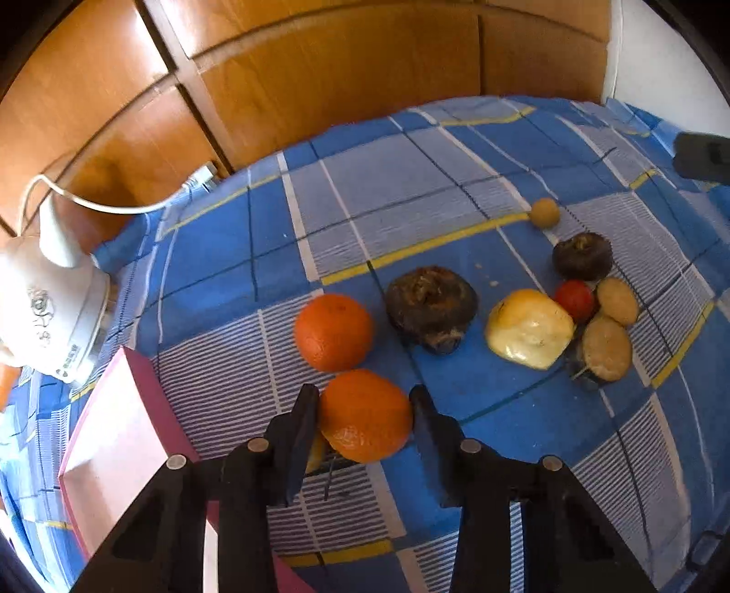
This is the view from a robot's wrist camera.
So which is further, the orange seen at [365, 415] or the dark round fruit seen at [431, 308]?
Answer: The dark round fruit.
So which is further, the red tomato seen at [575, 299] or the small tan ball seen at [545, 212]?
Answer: The small tan ball.
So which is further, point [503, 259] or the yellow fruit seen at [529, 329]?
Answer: Point [503, 259].
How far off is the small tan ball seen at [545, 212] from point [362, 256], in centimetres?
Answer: Roughly 13.9 centimetres.
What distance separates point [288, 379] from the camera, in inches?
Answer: Roughly 6.0 inches.
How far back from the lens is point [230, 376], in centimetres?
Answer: Roughly 15.8 centimetres.
